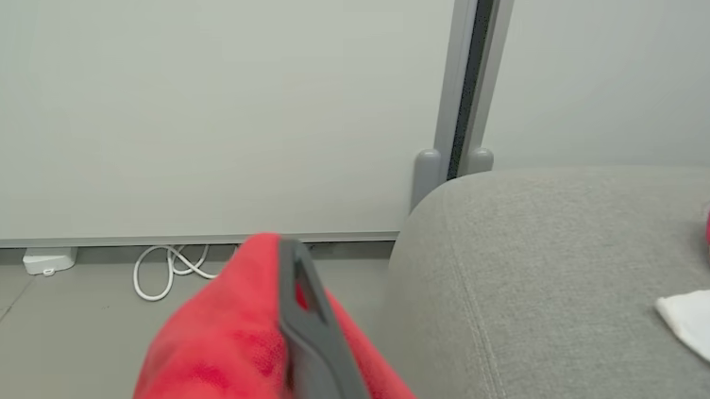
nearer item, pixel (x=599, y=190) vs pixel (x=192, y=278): Pixel (x=599, y=190)
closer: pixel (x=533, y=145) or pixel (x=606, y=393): Pixel (x=606, y=393)
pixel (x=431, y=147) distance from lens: 29.2 inches
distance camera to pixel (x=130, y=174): 28.1 inches
